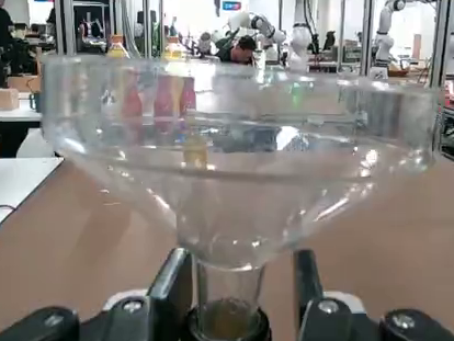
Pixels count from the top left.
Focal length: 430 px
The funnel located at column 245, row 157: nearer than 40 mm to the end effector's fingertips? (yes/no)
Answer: No.
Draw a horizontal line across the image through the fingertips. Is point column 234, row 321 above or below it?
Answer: Below.
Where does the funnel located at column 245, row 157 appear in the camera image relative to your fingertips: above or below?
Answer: Above.
